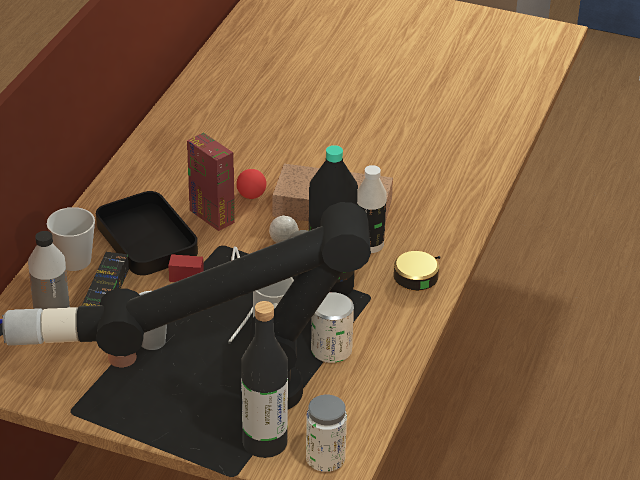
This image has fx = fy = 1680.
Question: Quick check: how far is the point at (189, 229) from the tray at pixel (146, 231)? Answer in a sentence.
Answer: From the point at (189, 229) to the tray at pixel (146, 231) it is 0.3ft.

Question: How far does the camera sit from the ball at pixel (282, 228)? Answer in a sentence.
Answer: Measured from the camera, the ball at pixel (282, 228) is 10.6ft away.

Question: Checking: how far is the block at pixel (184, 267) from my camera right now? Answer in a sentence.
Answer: The distance from the camera to the block at pixel (184, 267) comes out to 10.3ft.

